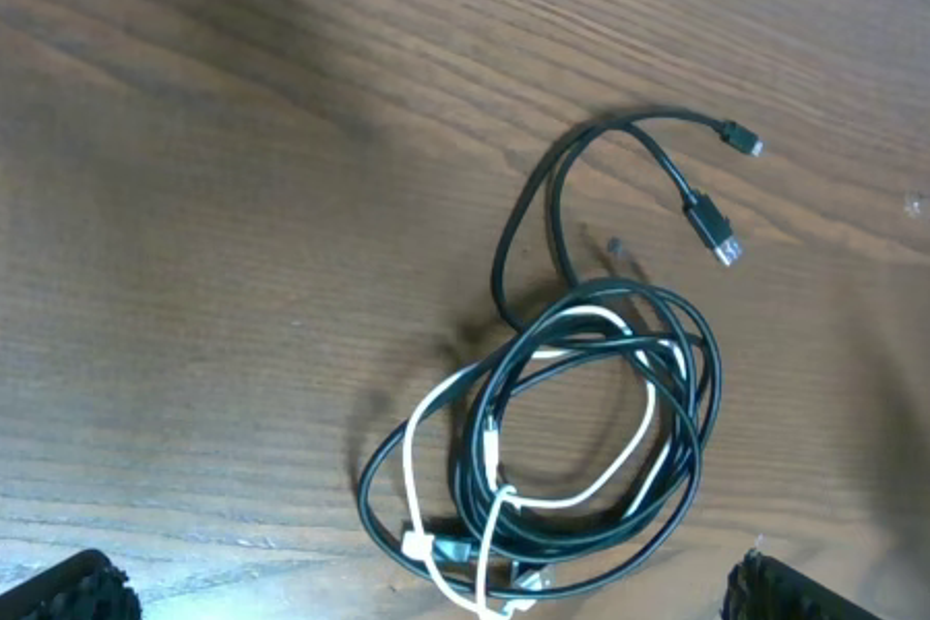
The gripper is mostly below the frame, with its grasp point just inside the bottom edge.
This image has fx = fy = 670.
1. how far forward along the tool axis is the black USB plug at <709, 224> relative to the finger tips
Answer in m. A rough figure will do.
0.29 m.
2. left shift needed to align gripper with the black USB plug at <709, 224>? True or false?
False.
